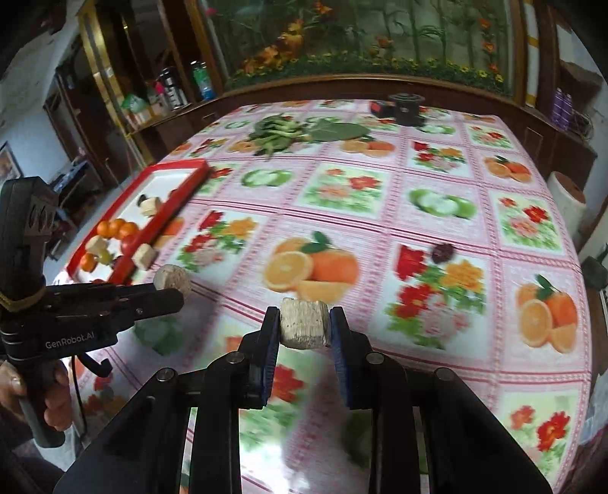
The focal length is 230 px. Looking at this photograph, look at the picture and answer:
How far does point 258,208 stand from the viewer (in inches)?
11.20

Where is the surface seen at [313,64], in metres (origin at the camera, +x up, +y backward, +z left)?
(1.040, -0.973, -0.062)

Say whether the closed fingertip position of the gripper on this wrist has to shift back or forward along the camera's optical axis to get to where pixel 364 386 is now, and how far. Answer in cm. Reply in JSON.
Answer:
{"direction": "back", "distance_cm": 6.2}

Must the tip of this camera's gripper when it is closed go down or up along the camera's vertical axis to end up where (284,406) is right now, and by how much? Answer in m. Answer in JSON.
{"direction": "down", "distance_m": 0.073}

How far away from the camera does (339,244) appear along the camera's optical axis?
8.86 inches

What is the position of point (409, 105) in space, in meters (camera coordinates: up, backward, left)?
(0.284, -0.349, -0.206)

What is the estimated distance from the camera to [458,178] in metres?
0.26

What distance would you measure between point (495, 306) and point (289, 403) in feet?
0.61

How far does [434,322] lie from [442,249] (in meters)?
0.07

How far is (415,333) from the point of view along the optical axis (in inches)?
6.17

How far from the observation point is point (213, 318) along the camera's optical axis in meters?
0.20

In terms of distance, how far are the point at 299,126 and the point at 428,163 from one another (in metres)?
0.24

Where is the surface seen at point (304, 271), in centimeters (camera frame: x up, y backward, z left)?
(-1.7, -21.3, -0.2)

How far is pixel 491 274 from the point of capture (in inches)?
6.48

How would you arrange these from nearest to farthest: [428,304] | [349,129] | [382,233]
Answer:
1. [428,304]
2. [382,233]
3. [349,129]

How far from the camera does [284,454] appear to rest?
11.7 centimetres

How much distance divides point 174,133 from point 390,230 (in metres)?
1.76

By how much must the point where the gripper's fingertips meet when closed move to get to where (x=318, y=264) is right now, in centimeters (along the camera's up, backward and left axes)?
(2.6, -8.7, -1.4)

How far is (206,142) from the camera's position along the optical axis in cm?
50.8

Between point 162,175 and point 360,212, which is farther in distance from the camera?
point 162,175

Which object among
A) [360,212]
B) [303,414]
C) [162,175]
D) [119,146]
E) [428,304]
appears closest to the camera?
[303,414]

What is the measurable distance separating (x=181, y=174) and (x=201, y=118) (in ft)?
4.04

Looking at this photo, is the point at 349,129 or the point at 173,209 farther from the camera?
the point at 349,129

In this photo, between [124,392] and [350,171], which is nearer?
[124,392]

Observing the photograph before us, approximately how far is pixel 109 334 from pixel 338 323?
12.6 centimetres

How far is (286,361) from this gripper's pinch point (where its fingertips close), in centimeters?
5.8

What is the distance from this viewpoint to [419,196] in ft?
0.82
